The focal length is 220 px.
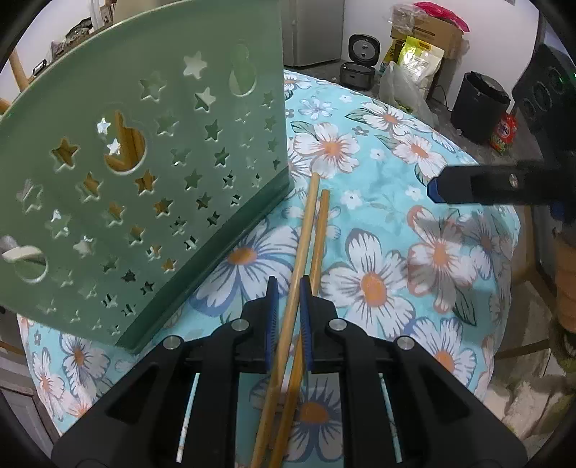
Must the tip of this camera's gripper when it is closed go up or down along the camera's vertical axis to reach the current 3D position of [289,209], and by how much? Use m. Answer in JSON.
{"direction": "up", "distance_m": 0.049}

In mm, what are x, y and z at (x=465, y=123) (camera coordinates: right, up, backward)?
(1198, 722, -1013)

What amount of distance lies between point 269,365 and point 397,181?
165 millimetres

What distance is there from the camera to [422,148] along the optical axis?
0.190 m

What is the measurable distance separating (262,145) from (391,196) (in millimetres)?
105

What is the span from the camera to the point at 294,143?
0.634 ft

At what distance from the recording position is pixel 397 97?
0.922m

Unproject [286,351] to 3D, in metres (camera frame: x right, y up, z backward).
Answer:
(-0.002, -0.065, -0.106)

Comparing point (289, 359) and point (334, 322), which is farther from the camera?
point (289, 359)

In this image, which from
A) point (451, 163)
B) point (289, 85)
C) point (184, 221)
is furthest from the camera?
point (289, 85)

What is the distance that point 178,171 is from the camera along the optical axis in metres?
0.083

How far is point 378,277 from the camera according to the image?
0.421 ft

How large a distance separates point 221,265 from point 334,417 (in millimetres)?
113

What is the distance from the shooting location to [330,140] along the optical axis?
0.639ft

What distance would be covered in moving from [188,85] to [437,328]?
18.0 centimetres

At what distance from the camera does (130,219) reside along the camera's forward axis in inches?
2.88

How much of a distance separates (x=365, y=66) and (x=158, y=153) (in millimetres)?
1726

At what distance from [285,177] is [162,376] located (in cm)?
14.5

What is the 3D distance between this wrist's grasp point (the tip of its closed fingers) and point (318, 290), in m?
0.018

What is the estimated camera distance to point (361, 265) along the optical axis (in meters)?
0.132

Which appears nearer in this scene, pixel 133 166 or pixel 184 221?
pixel 133 166

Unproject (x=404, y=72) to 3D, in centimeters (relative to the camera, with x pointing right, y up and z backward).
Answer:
(61.2, 83.7, -83.6)

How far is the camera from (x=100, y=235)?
0.207 feet

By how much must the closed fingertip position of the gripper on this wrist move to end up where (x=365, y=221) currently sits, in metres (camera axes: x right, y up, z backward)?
(0.053, 0.040, -0.018)

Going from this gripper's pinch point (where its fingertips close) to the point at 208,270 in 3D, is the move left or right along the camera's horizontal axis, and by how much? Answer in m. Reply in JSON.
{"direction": "left", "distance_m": 0.050}

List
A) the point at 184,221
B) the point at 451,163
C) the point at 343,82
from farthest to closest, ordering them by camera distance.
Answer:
the point at 343,82 → the point at 451,163 → the point at 184,221

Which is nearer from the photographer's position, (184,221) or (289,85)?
(184,221)
